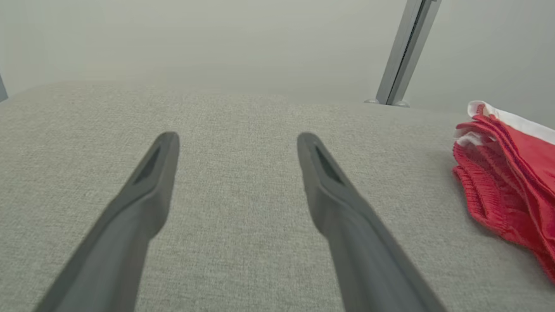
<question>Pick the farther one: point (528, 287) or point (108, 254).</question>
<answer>point (528, 287)</answer>
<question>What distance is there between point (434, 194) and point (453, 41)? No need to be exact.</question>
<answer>21 inches</answer>
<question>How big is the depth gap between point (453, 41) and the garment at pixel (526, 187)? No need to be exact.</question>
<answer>17 inches</answer>
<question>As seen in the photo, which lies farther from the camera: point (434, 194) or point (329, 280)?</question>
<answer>point (434, 194)</answer>
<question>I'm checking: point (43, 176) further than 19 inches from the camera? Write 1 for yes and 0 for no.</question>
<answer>0</answer>
